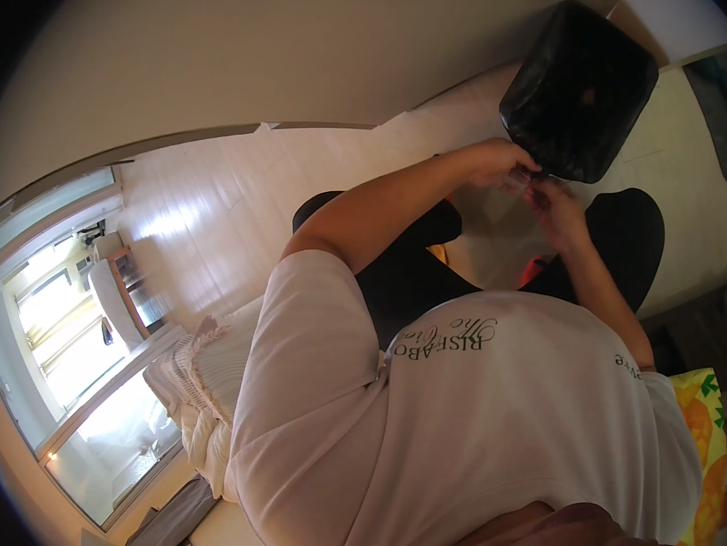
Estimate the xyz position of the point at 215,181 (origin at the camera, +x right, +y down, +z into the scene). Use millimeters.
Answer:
(-667, -408, 1078)

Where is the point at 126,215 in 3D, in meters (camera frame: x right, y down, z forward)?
(-2.157, -0.540, 1.811)

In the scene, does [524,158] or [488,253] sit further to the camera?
[488,253]

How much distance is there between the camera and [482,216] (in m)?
0.679

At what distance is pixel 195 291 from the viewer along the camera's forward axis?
163.8 cm

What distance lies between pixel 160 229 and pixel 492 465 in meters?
2.086

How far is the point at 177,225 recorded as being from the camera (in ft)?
4.534

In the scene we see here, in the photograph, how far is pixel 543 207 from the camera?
0.348 meters

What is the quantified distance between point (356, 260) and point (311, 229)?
0.202 feet

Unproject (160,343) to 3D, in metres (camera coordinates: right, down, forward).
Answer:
(-1.635, 0.535, 1.743)

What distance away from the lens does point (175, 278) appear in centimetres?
173.9

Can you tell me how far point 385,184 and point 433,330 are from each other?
0.172 meters

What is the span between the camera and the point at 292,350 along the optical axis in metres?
0.177

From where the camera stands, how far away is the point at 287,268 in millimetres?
257

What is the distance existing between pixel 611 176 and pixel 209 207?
1523 millimetres

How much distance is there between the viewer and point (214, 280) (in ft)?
4.726

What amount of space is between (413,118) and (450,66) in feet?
0.615

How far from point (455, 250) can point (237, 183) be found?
0.875 m

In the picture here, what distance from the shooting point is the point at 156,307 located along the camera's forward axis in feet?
7.568
